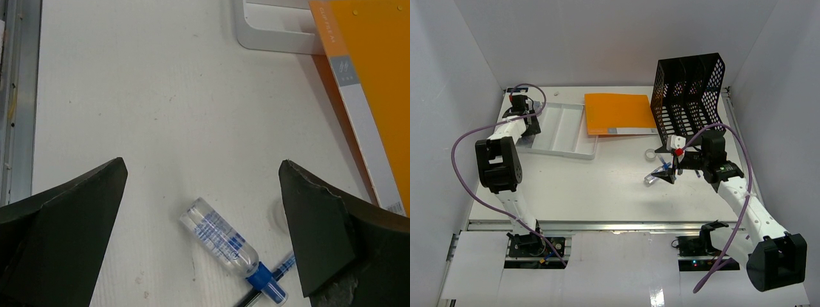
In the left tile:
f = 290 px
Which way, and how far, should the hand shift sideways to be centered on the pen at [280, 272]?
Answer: right 77 millimetres
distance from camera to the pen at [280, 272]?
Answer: 308 millimetres
